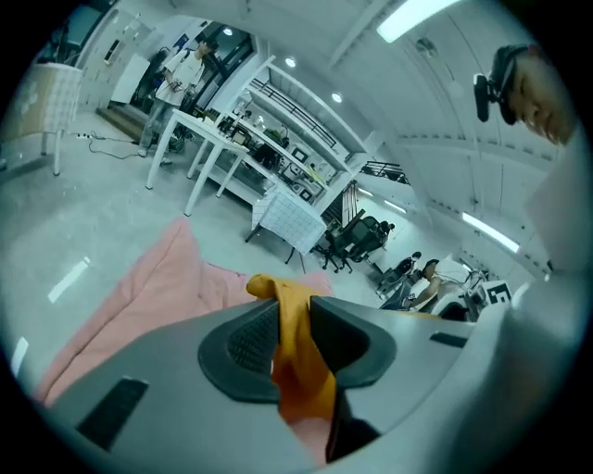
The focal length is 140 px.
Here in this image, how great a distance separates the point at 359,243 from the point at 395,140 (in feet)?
7.818

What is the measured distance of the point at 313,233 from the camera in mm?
1373

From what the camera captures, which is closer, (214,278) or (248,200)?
(214,278)

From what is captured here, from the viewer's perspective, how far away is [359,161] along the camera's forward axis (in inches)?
83.24

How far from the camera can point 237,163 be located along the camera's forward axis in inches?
61.77

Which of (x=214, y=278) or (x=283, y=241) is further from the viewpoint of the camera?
(x=283, y=241)

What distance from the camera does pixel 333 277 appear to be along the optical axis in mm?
2232

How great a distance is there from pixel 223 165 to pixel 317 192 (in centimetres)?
173.4

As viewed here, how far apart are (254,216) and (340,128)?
1.781 meters

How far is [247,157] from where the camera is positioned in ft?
5.376

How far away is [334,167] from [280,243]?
1.637m

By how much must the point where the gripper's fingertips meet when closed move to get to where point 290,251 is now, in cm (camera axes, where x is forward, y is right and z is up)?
(182.3, -5.5, -18.6)

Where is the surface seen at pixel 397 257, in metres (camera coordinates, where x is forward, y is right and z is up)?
(4.303, 3.746, -0.850)

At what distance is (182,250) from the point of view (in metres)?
0.258

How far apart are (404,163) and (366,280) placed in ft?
10.120

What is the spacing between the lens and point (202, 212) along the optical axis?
1293 mm

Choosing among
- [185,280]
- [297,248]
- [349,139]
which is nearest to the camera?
[185,280]

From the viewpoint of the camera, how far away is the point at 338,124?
161.9 centimetres

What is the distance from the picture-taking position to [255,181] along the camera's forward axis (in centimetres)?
242.5

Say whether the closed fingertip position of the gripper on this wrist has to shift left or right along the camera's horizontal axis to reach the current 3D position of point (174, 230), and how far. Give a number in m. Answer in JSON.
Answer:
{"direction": "left", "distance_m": 0.278}

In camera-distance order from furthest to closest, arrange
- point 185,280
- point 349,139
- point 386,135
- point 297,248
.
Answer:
point 386,135 > point 349,139 > point 297,248 > point 185,280

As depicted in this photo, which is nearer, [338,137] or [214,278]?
[214,278]

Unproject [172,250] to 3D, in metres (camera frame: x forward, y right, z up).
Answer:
(0.232, -0.247, -0.033)

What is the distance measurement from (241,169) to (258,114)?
3.245 ft

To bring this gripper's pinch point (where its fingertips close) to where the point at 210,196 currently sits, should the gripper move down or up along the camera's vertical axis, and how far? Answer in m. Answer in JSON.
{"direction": "up", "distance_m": 0.537}

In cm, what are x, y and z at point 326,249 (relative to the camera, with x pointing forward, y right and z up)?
(260.3, 62.5, -29.1)

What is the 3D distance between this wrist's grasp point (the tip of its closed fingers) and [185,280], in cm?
26.9
